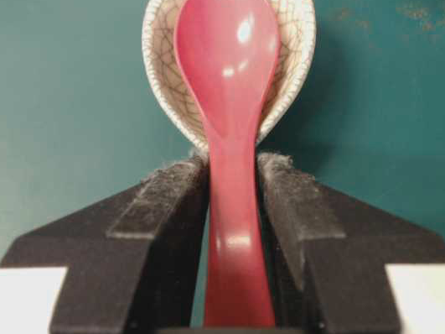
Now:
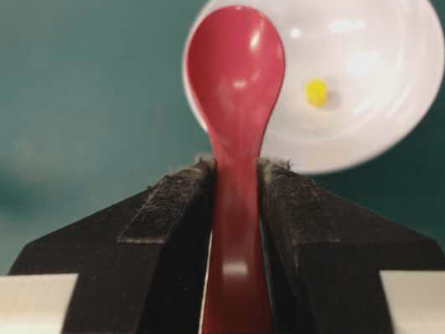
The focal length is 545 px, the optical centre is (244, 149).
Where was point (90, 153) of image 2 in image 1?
out of view
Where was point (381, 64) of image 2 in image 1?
out of view
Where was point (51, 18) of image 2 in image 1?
out of view
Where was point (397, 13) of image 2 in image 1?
out of view
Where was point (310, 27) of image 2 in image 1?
out of view
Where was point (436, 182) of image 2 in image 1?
out of view
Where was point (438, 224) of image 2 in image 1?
out of view
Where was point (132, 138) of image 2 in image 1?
out of view
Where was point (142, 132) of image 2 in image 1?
out of view
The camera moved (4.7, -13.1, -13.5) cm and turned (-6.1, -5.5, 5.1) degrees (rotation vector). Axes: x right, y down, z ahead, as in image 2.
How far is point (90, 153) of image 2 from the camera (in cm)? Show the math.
Match in image 1: out of view, so can't triangulate
Estimated depth ≈ 39.8 cm
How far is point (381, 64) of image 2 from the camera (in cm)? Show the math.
Match in image 1: out of view, so can't triangulate
Estimated depth ≈ 35.8 cm
